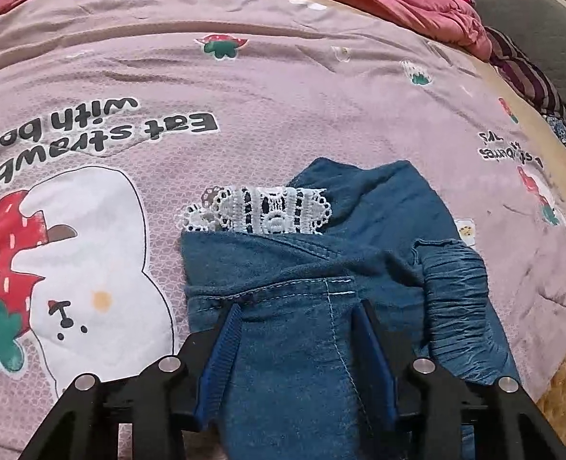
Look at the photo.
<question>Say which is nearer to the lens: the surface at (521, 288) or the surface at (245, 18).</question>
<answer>I'd say the surface at (521, 288).</answer>
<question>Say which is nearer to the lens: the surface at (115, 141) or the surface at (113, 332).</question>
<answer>I'd say the surface at (113, 332).</answer>
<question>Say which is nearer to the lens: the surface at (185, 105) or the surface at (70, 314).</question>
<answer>I'd say the surface at (70, 314).</answer>
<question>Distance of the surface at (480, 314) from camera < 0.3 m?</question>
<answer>yes</answer>
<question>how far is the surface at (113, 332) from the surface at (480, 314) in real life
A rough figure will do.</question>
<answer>It's about 0.18 m.</answer>
